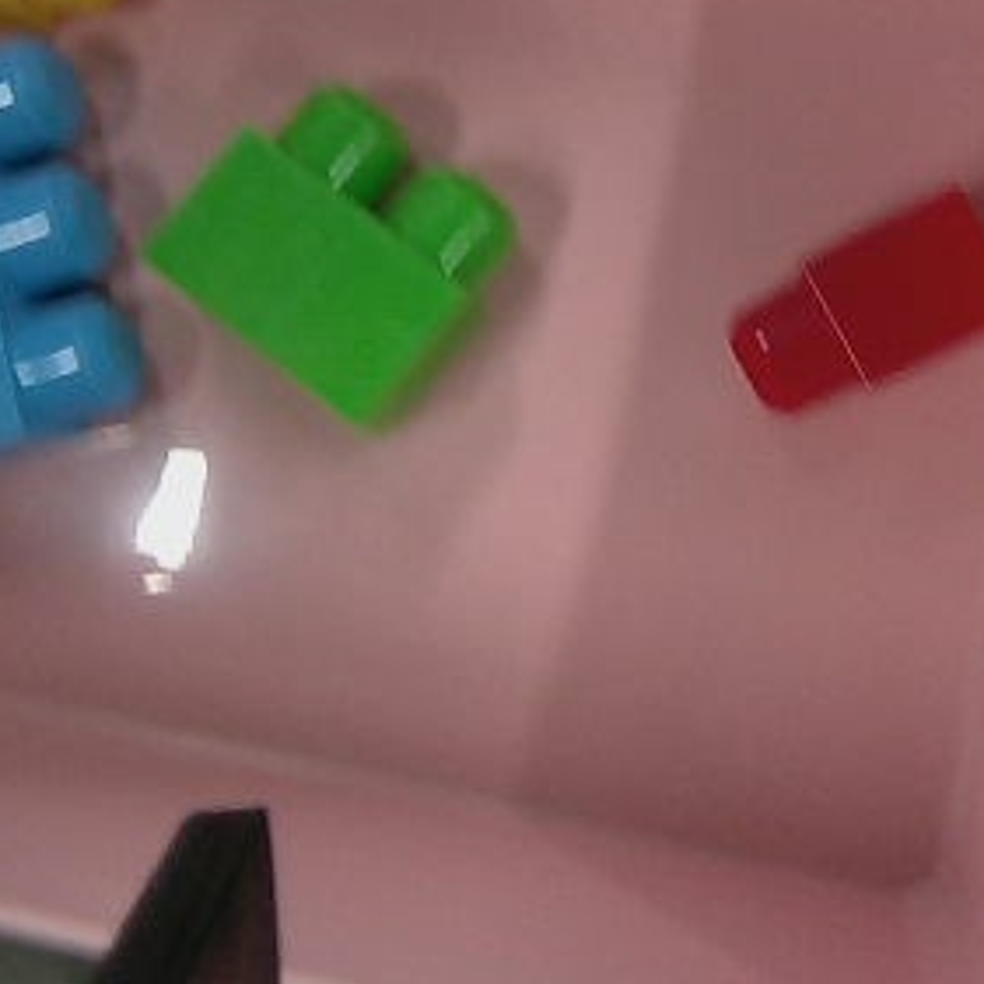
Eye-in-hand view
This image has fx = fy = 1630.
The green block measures 7 cm across.
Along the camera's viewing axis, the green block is 37 cm out.
